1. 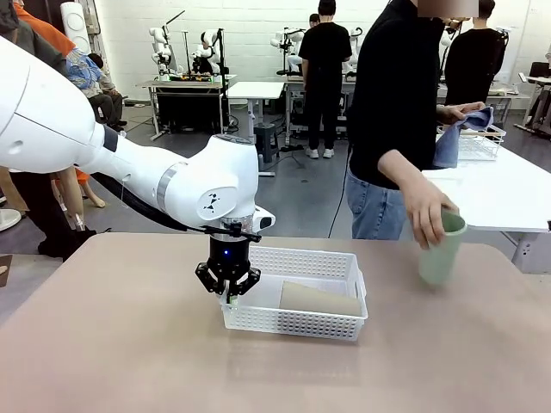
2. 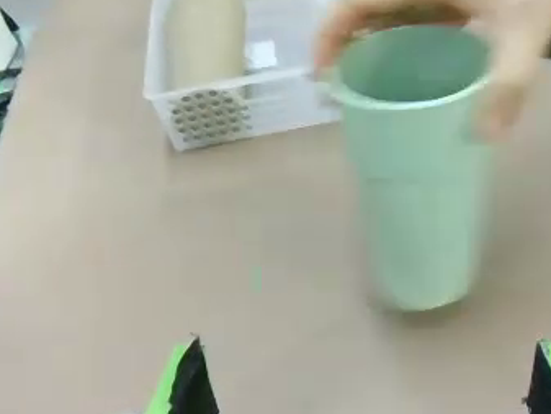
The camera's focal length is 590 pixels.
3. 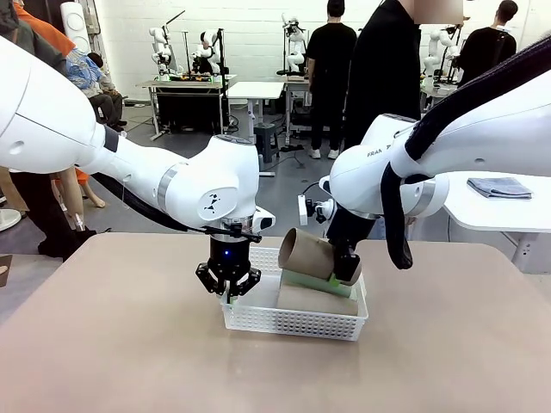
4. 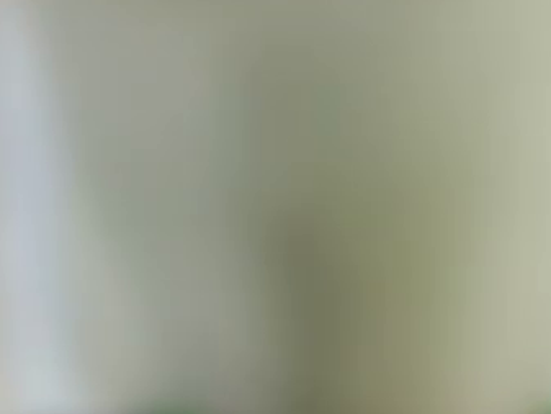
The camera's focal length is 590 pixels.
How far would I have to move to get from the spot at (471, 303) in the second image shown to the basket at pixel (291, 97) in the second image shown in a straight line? They're about 9.4 inches apart.
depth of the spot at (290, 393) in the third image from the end It's roughly 14.6 inches from the lens.
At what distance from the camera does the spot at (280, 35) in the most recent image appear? Close to 8.5 inches.
